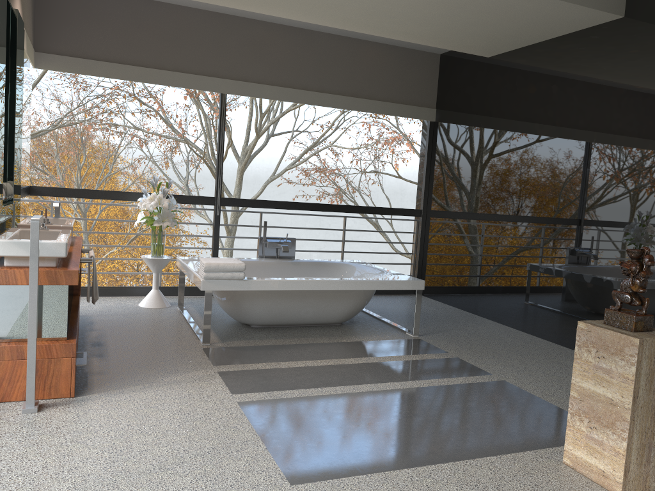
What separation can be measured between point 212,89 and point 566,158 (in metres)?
3.56

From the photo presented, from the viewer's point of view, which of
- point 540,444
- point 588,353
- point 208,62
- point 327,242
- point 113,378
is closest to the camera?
point 588,353

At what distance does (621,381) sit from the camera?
96.1 inches

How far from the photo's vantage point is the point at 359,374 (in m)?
3.85

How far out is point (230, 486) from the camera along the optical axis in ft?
7.57

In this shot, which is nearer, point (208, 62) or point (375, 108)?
point (208, 62)

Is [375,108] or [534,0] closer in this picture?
[534,0]

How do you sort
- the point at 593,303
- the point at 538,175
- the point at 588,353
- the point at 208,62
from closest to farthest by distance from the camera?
the point at 588,353
the point at 593,303
the point at 538,175
the point at 208,62

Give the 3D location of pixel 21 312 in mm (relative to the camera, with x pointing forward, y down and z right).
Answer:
(3025, 390, -1632)

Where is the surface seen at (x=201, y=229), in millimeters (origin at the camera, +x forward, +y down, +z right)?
(7561, -142, -1676)

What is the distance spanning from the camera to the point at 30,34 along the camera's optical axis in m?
4.94

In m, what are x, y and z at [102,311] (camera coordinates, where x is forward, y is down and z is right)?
(5.16, 0.65, -2.05)

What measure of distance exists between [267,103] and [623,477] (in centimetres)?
673

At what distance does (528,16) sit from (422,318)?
2954 millimetres

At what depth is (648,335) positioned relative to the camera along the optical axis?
2.46 meters

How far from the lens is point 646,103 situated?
171 inches

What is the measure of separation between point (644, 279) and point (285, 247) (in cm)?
363

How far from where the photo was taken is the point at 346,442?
9.14 feet

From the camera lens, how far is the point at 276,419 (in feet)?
9.89

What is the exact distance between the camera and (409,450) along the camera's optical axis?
9.02 feet

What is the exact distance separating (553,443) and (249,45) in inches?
191

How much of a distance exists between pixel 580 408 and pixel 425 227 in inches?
181

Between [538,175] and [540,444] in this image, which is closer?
[540,444]
